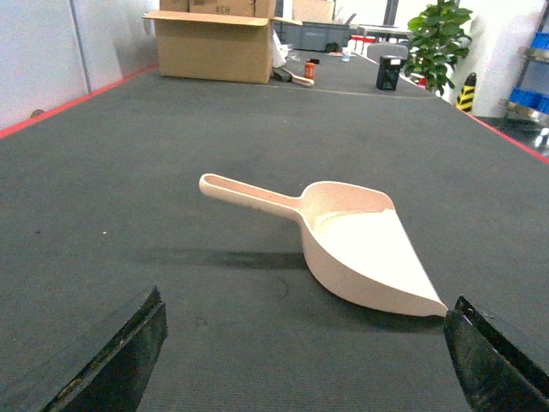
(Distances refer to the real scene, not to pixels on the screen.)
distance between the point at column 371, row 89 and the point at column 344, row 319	139.6 cm.
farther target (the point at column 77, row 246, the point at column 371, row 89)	The point at column 371, row 89.
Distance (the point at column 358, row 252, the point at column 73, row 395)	41.3 cm.
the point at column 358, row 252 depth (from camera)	45.1 cm.
